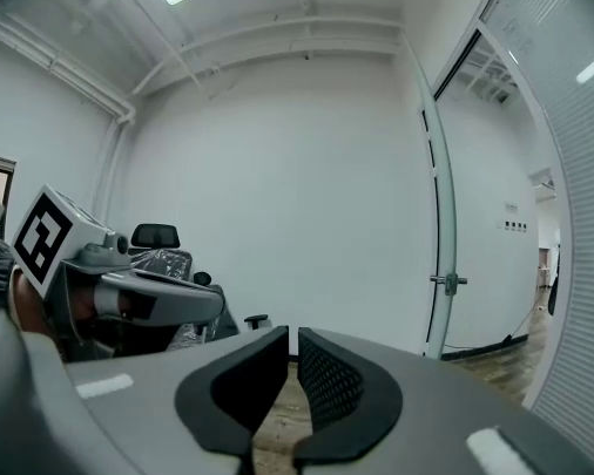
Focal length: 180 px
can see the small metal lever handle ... True
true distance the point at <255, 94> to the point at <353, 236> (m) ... 1.84
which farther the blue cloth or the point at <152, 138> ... No blue cloth in view
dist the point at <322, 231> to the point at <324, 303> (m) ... 0.58
